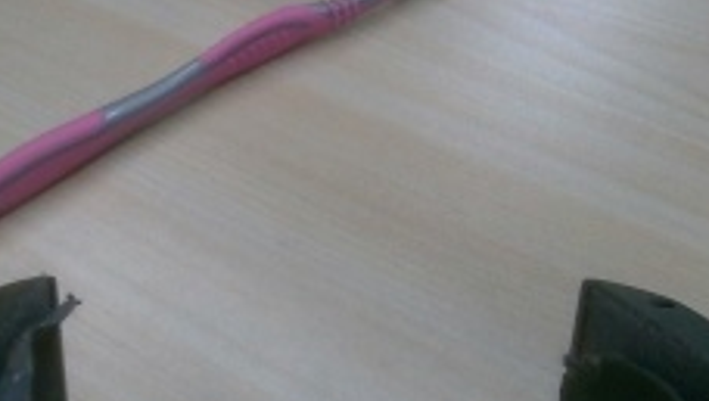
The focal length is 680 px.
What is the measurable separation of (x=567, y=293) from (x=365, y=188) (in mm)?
54

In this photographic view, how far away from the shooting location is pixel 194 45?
20.6 centimetres

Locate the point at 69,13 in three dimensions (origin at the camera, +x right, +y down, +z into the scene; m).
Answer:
(-0.091, -0.060, 0.211)

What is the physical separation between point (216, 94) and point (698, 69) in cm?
13.6

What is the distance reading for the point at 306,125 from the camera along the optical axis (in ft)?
0.622

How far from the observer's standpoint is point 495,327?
15.7 cm

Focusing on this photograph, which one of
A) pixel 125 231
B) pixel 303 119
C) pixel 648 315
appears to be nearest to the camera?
pixel 648 315

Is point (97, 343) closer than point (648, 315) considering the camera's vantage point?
No

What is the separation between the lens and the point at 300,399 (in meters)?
0.143

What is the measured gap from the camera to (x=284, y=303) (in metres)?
0.156

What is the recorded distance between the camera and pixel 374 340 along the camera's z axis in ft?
0.501

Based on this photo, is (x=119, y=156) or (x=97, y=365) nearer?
(x=97, y=365)

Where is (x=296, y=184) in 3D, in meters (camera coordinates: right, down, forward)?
(-0.015, -0.004, 0.177)

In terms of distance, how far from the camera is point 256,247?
0.542ft

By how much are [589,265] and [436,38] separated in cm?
8.3

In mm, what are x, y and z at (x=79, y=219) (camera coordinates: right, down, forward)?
(-71, 4, 166)

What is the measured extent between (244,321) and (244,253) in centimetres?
1.9

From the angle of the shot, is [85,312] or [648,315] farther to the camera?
[85,312]

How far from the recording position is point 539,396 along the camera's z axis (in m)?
0.148

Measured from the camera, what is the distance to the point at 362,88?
0.654 ft

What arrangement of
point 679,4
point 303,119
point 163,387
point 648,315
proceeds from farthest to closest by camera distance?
point 679,4 > point 303,119 > point 163,387 > point 648,315

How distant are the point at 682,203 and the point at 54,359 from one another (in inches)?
6.11

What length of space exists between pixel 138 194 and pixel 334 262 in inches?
2.14
